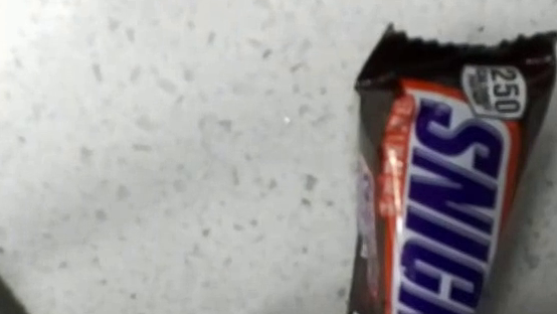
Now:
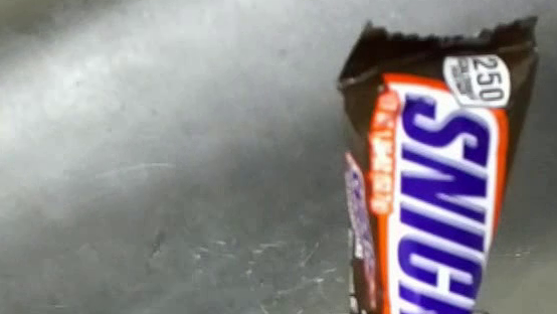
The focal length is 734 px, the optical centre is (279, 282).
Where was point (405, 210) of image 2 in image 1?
moved
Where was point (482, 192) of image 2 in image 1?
moved
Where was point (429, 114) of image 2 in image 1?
moved
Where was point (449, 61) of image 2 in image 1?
moved
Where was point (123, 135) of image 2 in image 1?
out of view
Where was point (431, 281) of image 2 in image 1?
moved
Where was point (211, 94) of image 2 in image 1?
out of view
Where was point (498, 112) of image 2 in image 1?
moved
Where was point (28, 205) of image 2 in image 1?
out of view
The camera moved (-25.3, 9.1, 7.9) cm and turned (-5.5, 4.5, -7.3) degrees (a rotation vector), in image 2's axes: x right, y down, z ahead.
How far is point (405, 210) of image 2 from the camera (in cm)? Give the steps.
Same point in image 1: it moved, so can't triangulate
Estimated depth ≈ 13.4 cm
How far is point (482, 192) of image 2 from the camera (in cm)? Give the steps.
Same point in image 1: it moved, so can't triangulate
Estimated depth ≈ 13.2 cm
